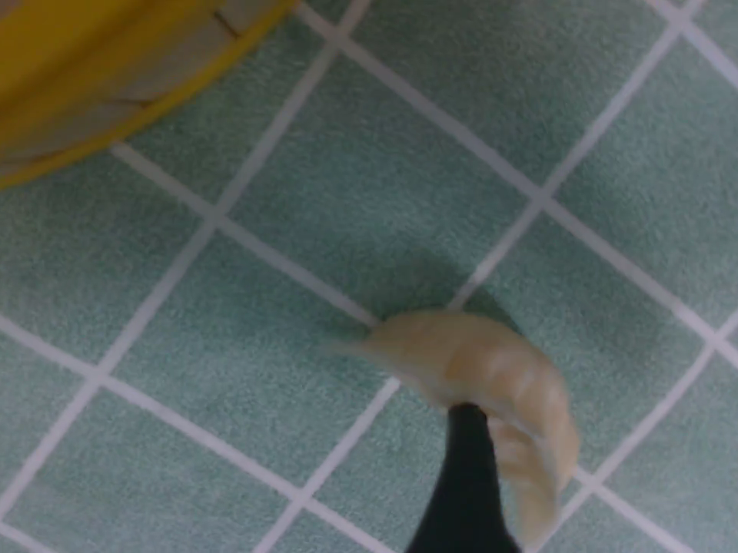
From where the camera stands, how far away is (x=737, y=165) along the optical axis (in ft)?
0.459

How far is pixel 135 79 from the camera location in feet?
0.257

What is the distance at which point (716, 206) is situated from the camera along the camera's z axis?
0.464 feet

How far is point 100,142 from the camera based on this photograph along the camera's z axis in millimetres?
126

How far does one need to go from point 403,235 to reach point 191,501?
70 millimetres

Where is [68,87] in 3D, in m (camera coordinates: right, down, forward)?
(-0.028, -0.018, 0.066)

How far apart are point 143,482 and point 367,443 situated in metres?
0.046

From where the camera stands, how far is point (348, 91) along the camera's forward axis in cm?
12.9

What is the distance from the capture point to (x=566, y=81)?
133mm

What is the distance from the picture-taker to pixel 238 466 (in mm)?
142

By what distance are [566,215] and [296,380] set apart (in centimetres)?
6.3

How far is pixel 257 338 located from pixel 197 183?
32 millimetres

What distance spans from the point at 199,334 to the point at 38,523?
5.2cm

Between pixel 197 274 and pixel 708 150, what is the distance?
10.2cm

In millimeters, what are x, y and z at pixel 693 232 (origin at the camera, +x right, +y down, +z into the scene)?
(65, -9, 142)

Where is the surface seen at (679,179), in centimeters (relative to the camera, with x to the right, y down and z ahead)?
(6.1, -1.9, 13.9)

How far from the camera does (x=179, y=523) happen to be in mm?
143

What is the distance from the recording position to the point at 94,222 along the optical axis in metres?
0.129
